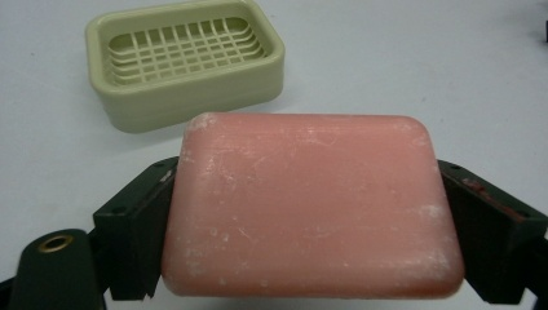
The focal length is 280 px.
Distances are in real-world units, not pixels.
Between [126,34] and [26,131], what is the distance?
9.1 centimetres

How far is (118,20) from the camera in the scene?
0.636 ft

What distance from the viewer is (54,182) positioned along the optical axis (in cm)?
15.9

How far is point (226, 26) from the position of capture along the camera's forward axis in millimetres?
221

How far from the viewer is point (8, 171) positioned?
16.0 centimetres

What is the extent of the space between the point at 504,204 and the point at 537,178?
170mm

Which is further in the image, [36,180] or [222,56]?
[222,56]

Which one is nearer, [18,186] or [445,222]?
[445,222]

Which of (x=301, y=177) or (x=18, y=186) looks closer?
(x=301, y=177)

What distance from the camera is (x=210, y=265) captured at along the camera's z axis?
0.217 feet

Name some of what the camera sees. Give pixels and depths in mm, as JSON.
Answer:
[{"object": "pink soap bar", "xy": [313, 207], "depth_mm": 72}]

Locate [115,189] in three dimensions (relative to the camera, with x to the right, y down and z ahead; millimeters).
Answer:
(-91, 19, 159)

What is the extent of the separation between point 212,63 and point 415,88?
0.16 m

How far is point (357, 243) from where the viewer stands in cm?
6.8

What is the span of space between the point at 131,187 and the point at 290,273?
4.6 centimetres

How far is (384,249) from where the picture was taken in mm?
68

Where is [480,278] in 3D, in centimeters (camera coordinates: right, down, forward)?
(5.2, 3.1, 7.1)

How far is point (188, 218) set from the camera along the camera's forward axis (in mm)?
71
